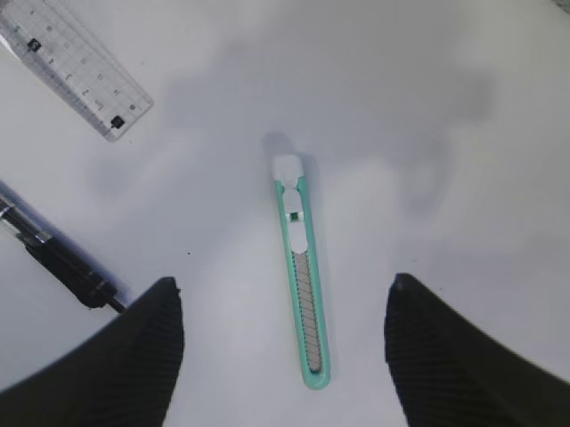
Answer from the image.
**Tell me how far the end effector's fingertips are from the ruler located at (x=42, y=33).**
0.180 metres

**how far left or right do the fingers have to go to be in line with the green utility knife located at (x=288, y=171)**
0.005 metres to the right

**The green utility knife located at (x=288, y=171) — how far ahead of the fingertips along the approach axis?**
0.100 metres

